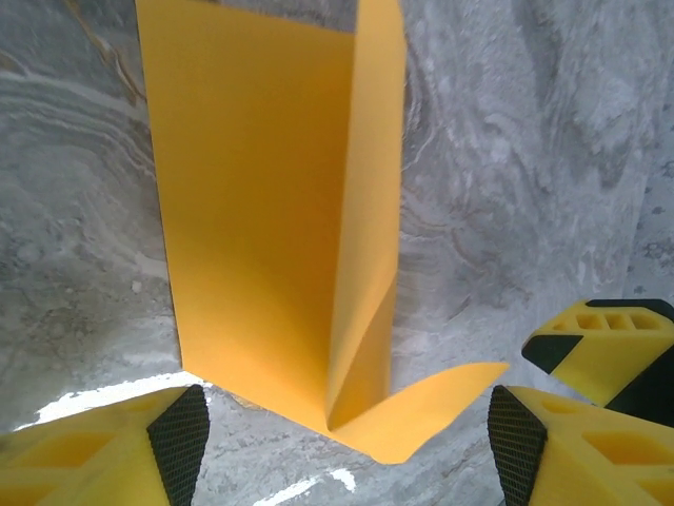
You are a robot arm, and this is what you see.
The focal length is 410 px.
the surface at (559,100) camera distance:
282 millimetres
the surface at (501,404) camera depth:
86 millimetres
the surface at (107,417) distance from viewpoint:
73 millimetres
